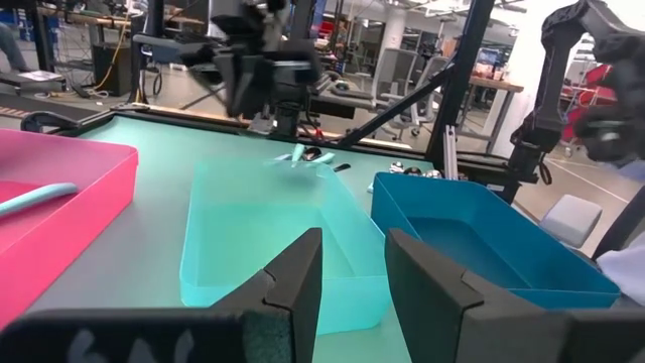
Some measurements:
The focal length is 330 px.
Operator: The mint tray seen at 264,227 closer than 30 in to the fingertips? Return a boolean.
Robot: true
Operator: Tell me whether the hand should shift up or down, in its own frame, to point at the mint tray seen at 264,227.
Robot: down
